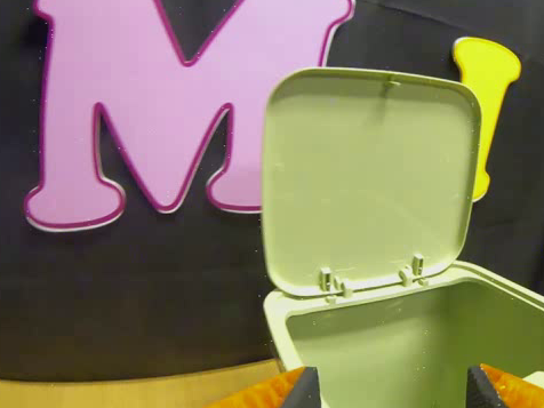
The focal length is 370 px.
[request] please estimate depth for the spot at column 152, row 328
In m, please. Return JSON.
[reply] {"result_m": 0.43}
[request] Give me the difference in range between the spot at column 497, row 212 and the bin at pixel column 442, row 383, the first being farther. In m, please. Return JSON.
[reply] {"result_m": 0.19}
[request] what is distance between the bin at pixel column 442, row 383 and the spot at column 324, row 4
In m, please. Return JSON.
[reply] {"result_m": 0.49}
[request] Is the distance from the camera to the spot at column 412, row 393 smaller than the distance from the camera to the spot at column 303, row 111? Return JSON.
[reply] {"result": false}
